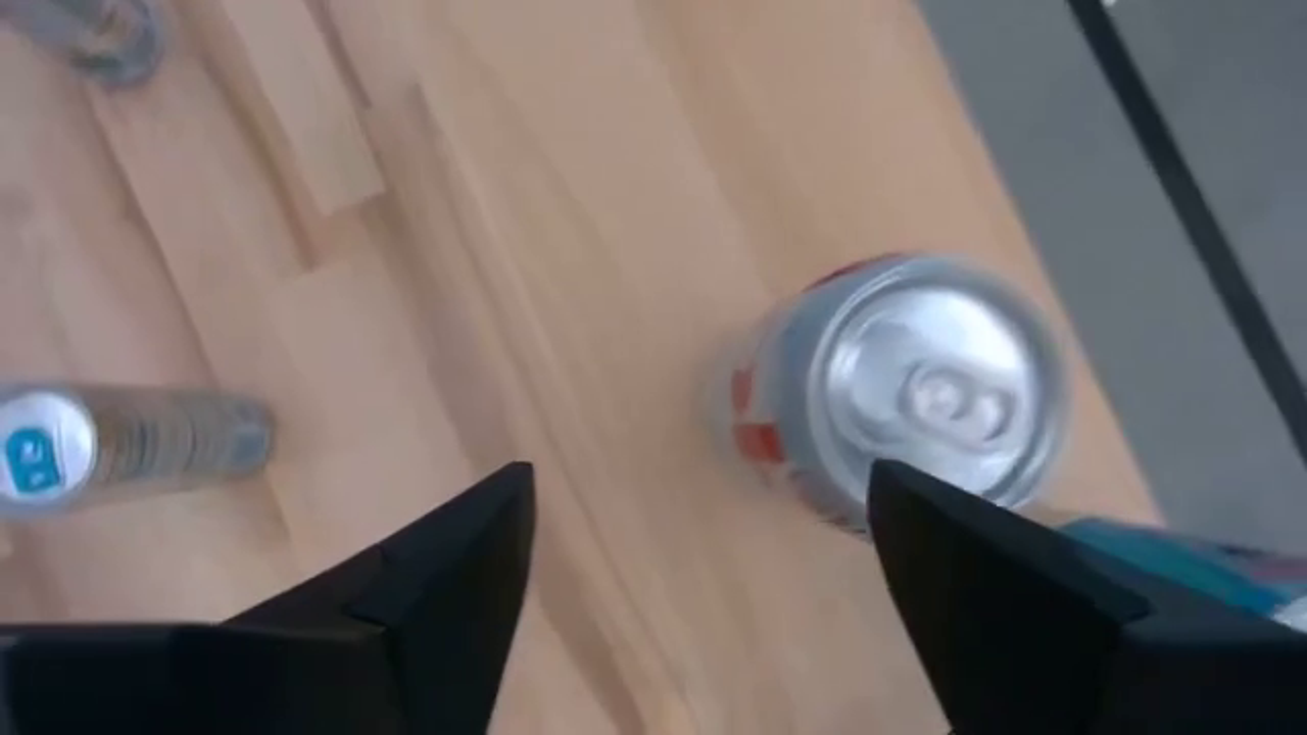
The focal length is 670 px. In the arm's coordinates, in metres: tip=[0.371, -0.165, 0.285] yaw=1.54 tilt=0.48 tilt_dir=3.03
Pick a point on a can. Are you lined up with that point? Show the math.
Can: at (895, 368)
Going straight down, the gripper lands at: (661, 465)
Gap right in the picture ≈ 0.039 m
Gap up in the picture ≈ 0.022 m
Picture right, in the arm's axes = (cos(yaw), sin(yaw)) = (cos(1.54), sin(1.54)) = (0.031, 1.000)
Picture up, in the arm's axes = (-sin(yaw), cos(yaw)) = (-1.000, 0.031)
Move = gap right * picture right + gap up * picture up = 0.039 * (0.031, 1.000) + 0.022 * (-1.000, 0.031) = (-0.021, 0.040) m
Goal = tip + move = (0.371, -0.165) + (-0.021, 0.040) = (0.350, -0.125) m
Distance to move = sqrt((-0.021)^2 + 0.040^2) = 0.045 m
Lined up (within 0.02 m)? 0.045 >= 0.02, so no
